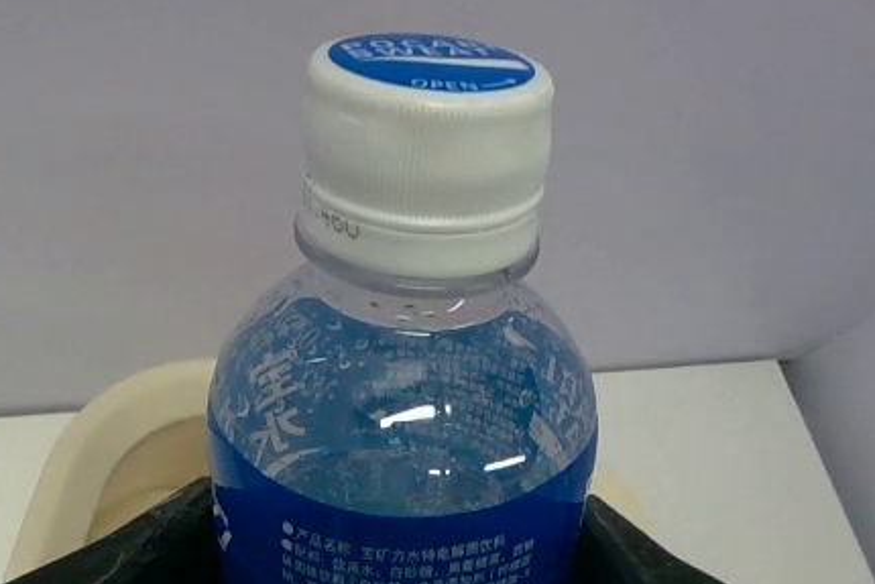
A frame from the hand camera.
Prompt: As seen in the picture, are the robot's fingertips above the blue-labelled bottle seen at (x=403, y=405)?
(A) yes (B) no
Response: B

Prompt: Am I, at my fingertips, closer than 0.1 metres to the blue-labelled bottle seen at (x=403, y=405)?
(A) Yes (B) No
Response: A

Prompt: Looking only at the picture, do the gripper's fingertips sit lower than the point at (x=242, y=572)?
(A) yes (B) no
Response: B

